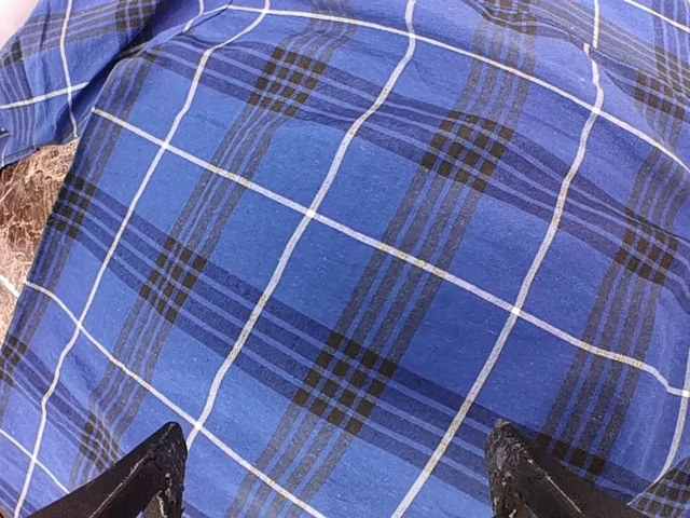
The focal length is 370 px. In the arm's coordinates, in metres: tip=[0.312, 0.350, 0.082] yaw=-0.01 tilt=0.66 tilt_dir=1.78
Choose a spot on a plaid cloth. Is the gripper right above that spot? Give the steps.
Plaid cloth: pixel (356, 232)
Where the gripper would land: (361, 404)
Offset right in the picture ≈ -0.002 m
Offset up in the picture ≈ 0.079 m
Picture right, in the arm's axes = (cos(yaw), sin(yaw)) = (cos(-0.01), sin(-0.01)) = (1.000, -0.010)
Picture up, in the arm's axes = (-sin(yaw), cos(yaw)) = (0.010, 1.000)
Move = offset right × picture right + offset up × picture up = -0.002 × (1.000, -0.010) + 0.079 × (0.010, 1.000) = (-0.001, 0.079) m
New position = tip + move = (0.312, 0.350) + (-0.001, 0.079) = (0.311, 0.429) m
Distance to move = √((-0.001)² + 0.079²) = 0.079 m
Lined up (within 0.02 m)? 0.079 ≥ 0.02, so no
